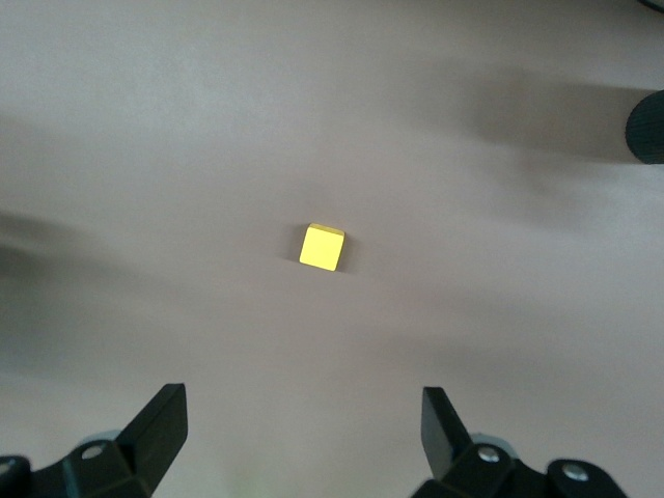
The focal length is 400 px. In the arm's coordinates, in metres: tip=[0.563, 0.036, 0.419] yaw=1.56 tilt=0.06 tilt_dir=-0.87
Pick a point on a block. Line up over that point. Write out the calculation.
Block: pixel (323, 248)
Going straight down, the gripper lands at: (336, 252)
Error right in the image: about -0.017 m
Error up in the image: about 0.005 m
Image right, in the arm's axes = (cos(yaw), sin(yaw)) = (cos(1.56), sin(1.56)) = (0.011, 1.000)
Image up, in the arm's axes = (-sin(yaw), cos(yaw)) = (-1.000, 0.011)
Move = error right * image right + error up * image up = -0.017 * (0.011, 1.000) + 0.005 * (-1.000, 0.011) = (-0.005, -0.017) m
New position = tip + move = (0.563, 0.036) + (-0.005, -0.017) = (0.558, 0.019) m
Length of the move = sqrt((-0.005)^2 + (-0.017)^2) = 0.018 m
Already lined up (within 0.02 m)? 0.018 < 0.02, so yes
